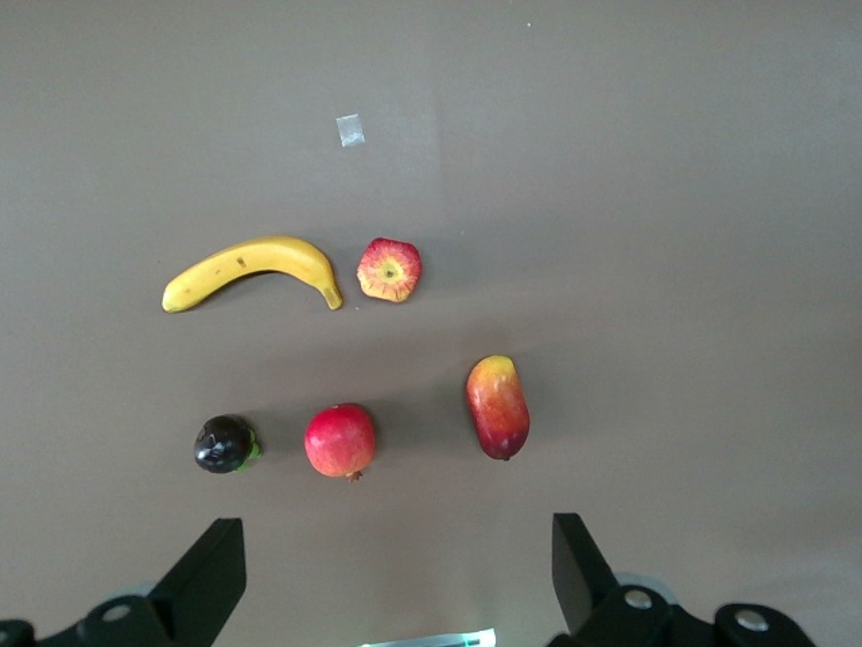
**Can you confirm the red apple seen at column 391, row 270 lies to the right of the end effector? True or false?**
false

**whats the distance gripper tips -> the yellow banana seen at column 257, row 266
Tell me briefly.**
Roughly 433 mm.

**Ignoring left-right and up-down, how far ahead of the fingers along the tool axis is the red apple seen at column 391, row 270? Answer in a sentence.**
The red apple seen at column 391, row 270 is 369 mm ahead.

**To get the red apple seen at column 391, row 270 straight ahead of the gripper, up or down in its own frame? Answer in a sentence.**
Move the gripper up.

